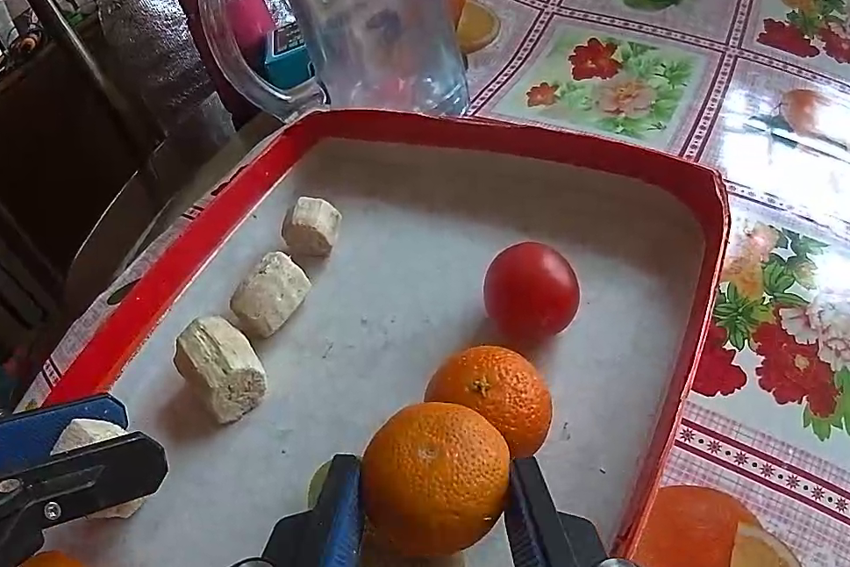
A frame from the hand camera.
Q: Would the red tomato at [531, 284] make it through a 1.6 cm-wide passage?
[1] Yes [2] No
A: 2
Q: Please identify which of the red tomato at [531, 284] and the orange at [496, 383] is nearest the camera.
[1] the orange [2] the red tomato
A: 1
